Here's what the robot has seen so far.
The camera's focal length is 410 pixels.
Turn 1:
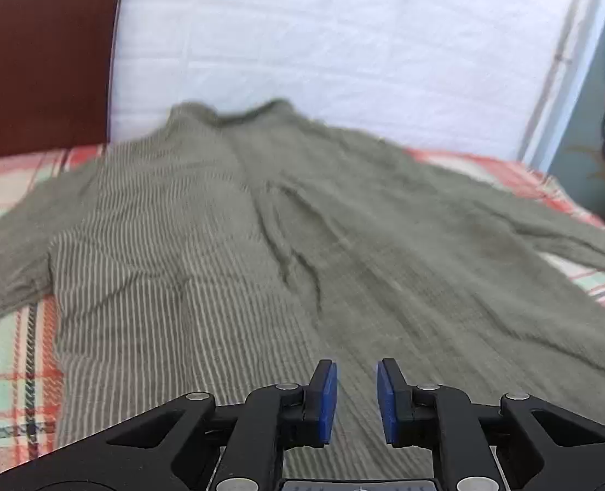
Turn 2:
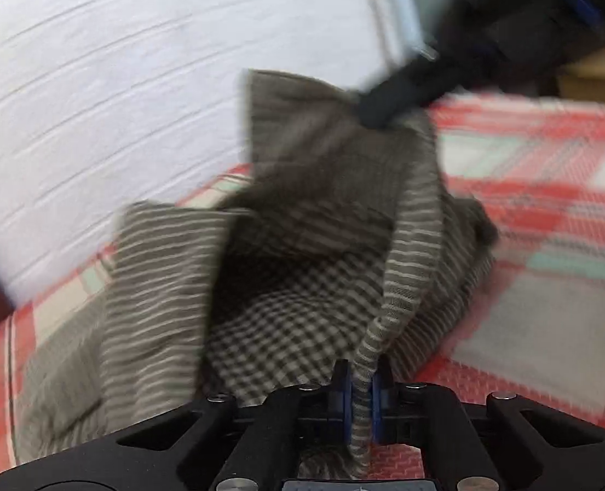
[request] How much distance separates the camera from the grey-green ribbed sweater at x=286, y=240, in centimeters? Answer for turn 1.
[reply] ~34.2 centimeters
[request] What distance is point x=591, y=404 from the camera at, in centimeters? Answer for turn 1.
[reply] ~22.4 centimeters
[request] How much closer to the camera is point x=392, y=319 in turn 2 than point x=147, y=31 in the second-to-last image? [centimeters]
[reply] 30.3 centimeters
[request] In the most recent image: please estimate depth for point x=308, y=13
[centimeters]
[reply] ~66.0 centimeters
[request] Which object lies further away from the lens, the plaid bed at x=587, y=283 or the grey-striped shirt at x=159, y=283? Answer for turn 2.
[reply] the plaid bed
